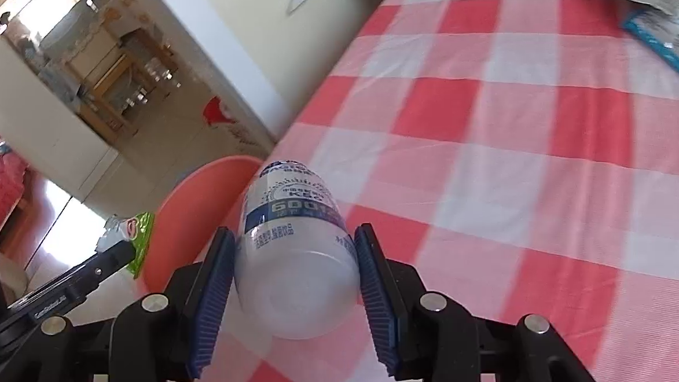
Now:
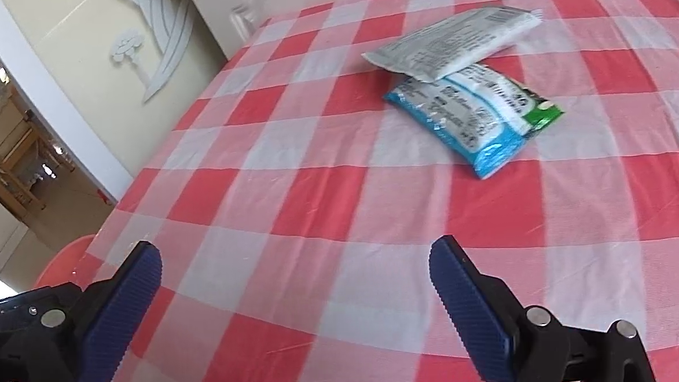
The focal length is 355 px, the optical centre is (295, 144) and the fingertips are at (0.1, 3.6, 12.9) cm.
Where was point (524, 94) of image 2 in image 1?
out of view
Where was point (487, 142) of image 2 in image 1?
out of view
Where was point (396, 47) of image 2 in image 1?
out of view
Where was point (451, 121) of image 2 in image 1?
out of view
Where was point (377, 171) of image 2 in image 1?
[640, 98]
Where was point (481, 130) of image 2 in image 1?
out of view
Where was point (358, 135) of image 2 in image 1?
[608, 59]
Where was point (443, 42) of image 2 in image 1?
out of view
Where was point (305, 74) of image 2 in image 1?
out of view
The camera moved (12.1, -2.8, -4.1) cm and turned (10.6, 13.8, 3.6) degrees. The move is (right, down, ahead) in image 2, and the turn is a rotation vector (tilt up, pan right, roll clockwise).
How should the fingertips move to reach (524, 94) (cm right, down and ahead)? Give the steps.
In image 1: out of view, so can't triangulate
Depth ≈ 20.2 cm
Right of the camera ≈ 15.5 cm
Down from the camera ≈ -3.4 cm
From the fingertips = (right, down, depth) - fingertips = (15.5, -3.4, 20.2) - (0.1, 3.6, 12.9) = (15.4, -7.0, 7.3) cm
Would the fingertips close on that exact spot? no
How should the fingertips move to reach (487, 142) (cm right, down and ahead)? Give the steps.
In image 1: out of view, so can't triangulate
Depth ≈ 19.1 cm
Right of the camera ≈ 11.6 cm
Down from the camera ≈ -0.2 cm
From the fingertips = (right, down, depth) - fingertips = (11.6, -0.2, 19.1) - (0.1, 3.6, 12.9) = (11.5, -3.8, 6.2) cm
Would the fingertips close on that exact spot? no
